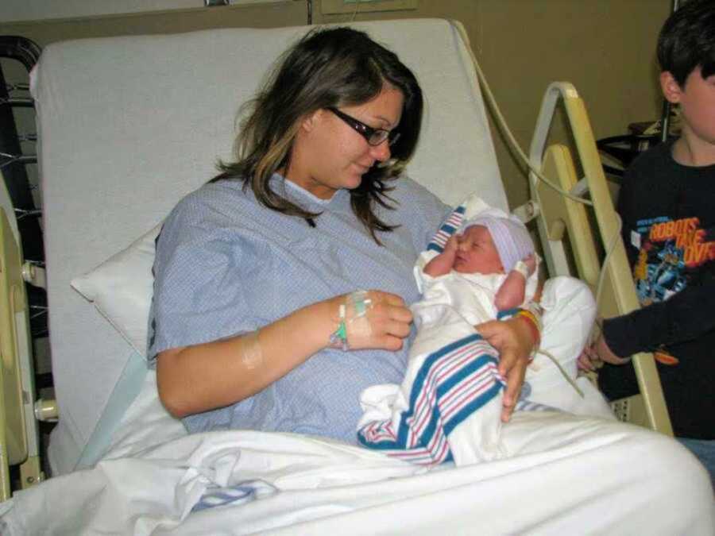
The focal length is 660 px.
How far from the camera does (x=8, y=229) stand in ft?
5.20

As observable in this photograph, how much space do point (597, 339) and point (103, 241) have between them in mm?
1255

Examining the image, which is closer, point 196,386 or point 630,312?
point 196,386

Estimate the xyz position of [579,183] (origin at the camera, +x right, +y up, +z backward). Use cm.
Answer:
(54, 21, -161)

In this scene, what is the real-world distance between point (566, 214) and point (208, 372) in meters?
0.98

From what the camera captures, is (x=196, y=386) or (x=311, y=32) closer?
(x=196, y=386)

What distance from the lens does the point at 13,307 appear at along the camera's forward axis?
1546mm

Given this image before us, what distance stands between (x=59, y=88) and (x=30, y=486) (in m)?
1.03

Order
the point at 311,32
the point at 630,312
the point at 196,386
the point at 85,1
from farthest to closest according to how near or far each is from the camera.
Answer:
the point at 85,1, the point at 311,32, the point at 630,312, the point at 196,386

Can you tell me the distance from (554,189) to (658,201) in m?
0.25

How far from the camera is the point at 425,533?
3.21 feet

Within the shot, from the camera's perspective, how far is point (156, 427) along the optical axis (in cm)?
152

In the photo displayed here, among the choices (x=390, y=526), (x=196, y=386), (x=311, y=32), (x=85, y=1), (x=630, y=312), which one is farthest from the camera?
(x=85, y=1)

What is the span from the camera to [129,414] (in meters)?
1.55

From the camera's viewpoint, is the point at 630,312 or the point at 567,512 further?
the point at 630,312

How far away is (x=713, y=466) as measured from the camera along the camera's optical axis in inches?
61.0

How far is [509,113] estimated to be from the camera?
9.72ft

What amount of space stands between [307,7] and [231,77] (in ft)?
2.81

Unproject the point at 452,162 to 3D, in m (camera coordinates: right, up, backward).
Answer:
(0.28, 0.31, -1.93)

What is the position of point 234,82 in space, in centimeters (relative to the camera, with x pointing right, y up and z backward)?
(-35, 53, -188)

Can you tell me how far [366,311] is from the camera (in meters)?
1.26

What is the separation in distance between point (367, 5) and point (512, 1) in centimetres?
64

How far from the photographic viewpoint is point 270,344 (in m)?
1.22
